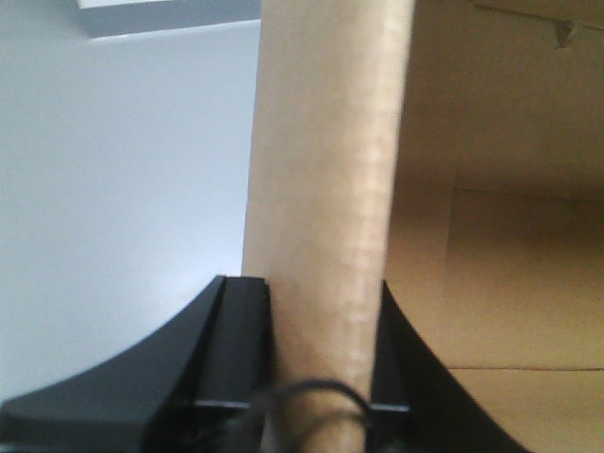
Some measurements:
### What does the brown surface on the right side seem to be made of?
It seems to be made of cardboard.

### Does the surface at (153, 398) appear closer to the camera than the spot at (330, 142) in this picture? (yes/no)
Yes

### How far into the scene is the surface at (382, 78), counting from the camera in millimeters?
71 millimetres

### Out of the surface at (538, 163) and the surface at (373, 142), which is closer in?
The surface at (373, 142)

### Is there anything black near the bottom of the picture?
Yes, there is.

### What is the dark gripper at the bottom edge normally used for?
It is normally used for grasping and picking up objects.

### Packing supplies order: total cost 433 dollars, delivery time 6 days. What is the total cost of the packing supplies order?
433 dollars

